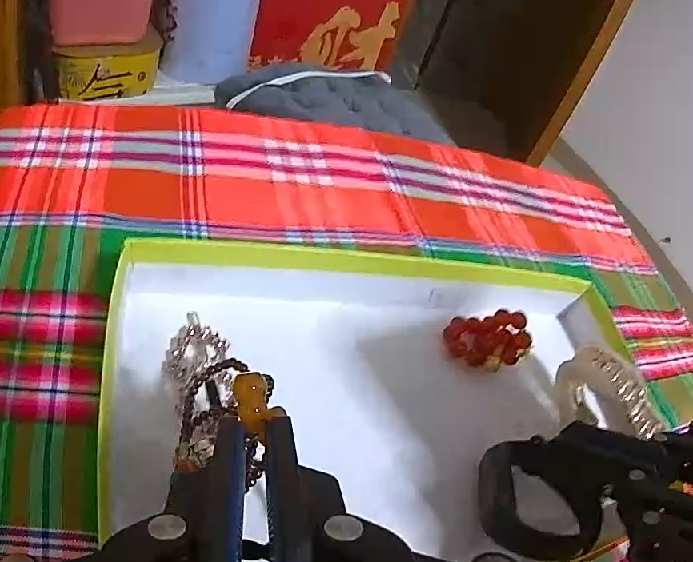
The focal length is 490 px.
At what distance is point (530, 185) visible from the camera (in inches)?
16.96

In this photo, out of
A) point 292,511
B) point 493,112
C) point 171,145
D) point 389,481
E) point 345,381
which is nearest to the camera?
point 292,511

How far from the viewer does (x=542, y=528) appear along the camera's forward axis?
7.74 inches

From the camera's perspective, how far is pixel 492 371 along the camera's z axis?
0.24 meters

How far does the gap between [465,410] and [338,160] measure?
190 mm

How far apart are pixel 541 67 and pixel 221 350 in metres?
1.94

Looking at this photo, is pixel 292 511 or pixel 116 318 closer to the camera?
pixel 292 511

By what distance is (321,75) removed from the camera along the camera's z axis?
2.996ft

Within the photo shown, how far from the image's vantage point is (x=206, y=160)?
290 millimetres

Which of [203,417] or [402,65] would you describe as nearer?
[203,417]

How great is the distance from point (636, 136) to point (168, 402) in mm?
1986

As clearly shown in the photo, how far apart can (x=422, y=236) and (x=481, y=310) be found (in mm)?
64

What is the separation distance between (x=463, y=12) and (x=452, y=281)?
5.852 ft

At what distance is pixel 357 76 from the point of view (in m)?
0.97

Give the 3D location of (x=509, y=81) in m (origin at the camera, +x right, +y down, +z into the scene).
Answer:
(0.708, -0.823, 1.870)

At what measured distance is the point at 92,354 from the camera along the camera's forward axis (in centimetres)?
18.1

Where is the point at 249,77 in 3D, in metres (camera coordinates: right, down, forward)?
(-0.173, -0.389, 0.869)

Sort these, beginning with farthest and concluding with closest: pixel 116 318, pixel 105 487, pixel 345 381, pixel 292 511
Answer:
pixel 345 381 > pixel 116 318 > pixel 105 487 > pixel 292 511

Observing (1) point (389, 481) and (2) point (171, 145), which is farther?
(2) point (171, 145)

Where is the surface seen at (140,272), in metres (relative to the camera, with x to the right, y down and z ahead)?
(-0.087, -0.004, 0.196)

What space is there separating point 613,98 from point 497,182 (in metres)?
1.71

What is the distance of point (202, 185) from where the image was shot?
10.82 inches

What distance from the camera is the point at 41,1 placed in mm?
533
